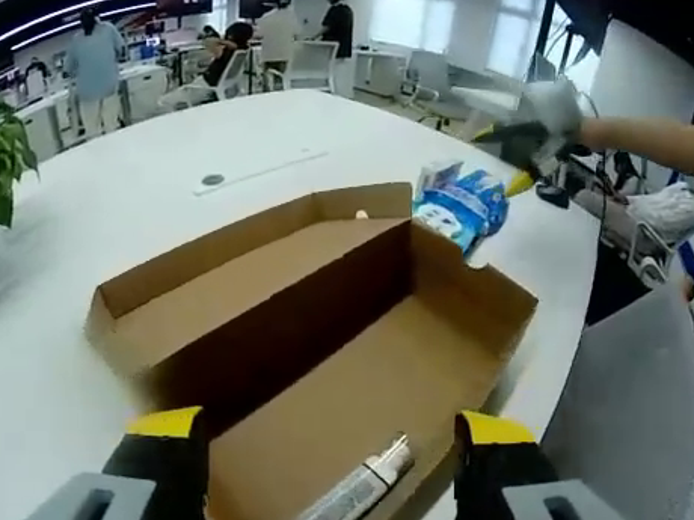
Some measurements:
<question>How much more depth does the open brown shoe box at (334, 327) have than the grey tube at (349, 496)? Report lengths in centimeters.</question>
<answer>Taking the grey tube at (349, 496) as the reference, the open brown shoe box at (334, 327) is farther away by 13.1 cm.</answer>
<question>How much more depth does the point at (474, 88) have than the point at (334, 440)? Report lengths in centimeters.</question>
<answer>Taking the point at (334, 440) as the reference, the point at (474, 88) is farther away by 351.6 cm.</answer>
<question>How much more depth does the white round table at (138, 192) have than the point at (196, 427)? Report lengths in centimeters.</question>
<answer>Taking the point at (196, 427) as the reference, the white round table at (138, 192) is farther away by 37.5 cm.</answer>
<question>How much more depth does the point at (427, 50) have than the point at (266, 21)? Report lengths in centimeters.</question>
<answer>Taking the point at (266, 21) as the reference, the point at (427, 50) is farther away by 168.3 cm.</answer>
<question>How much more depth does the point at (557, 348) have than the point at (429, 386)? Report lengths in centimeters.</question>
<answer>Taking the point at (429, 386) as the reference, the point at (557, 348) is farther away by 4.9 cm.</answer>
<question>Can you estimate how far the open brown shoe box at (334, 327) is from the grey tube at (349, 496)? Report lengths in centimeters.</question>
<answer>The distance from the grey tube at (349, 496) to the open brown shoe box at (334, 327) is 16.0 cm.</answer>
